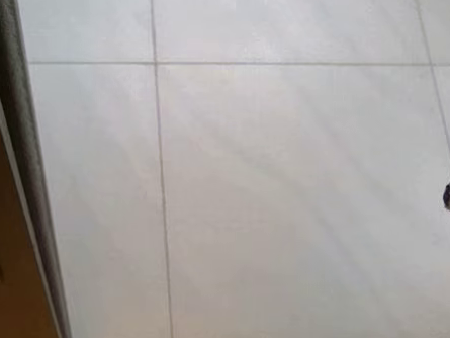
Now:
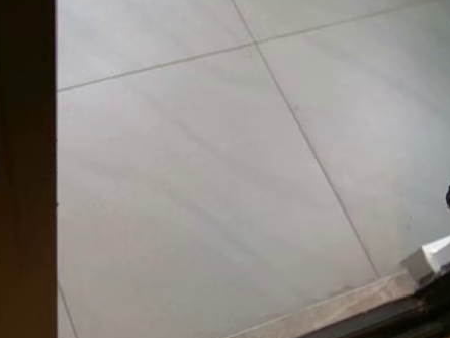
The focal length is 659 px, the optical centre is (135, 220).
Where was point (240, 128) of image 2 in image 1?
[389, 148]
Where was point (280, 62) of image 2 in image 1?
out of view
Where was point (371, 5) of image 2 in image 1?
out of view
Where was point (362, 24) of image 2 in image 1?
out of view
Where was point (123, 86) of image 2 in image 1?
[282, 75]
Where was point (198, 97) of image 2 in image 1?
[355, 106]
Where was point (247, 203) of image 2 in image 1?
[374, 226]
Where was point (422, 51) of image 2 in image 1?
out of view
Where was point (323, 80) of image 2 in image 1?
out of view
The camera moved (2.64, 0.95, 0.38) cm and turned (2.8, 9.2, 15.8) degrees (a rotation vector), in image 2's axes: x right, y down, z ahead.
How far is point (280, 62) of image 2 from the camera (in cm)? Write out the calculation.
Same point in image 1: out of view, so can't triangulate
Depth: about 149.7 cm
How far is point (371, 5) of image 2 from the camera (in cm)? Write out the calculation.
Same point in image 1: out of view, so can't triangulate
Depth: about 160.4 cm
